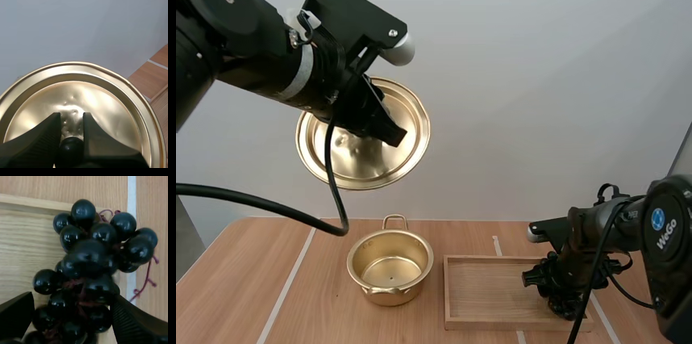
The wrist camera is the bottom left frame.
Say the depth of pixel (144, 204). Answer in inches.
6.4 in
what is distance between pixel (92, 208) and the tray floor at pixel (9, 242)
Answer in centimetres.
8.6 cm
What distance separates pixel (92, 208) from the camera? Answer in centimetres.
10.6 cm
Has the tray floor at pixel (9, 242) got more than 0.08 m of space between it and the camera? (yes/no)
yes
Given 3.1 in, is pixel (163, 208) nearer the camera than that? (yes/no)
no
